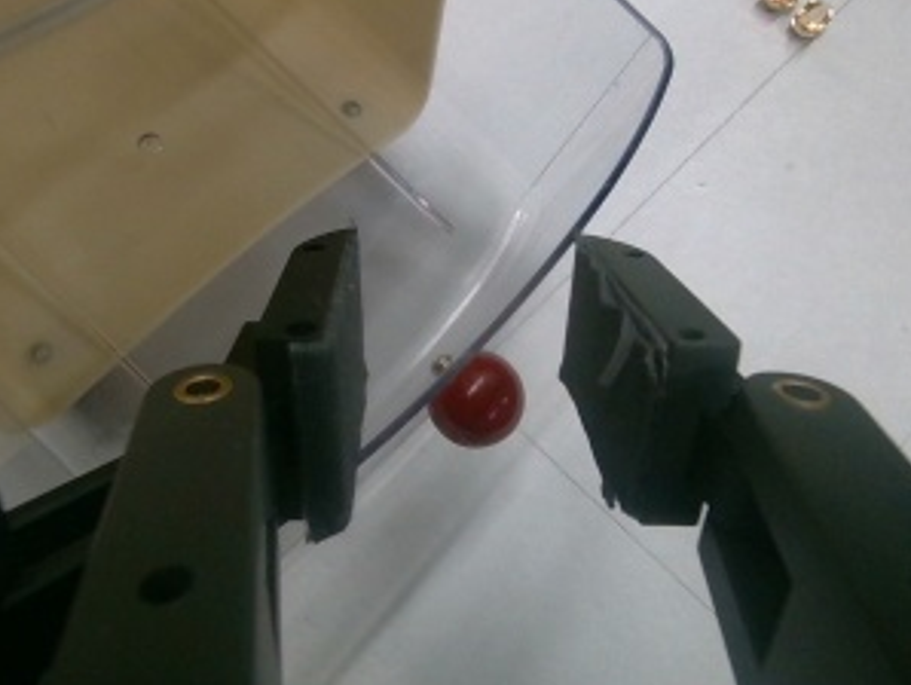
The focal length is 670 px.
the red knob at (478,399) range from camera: 0.12 meters.
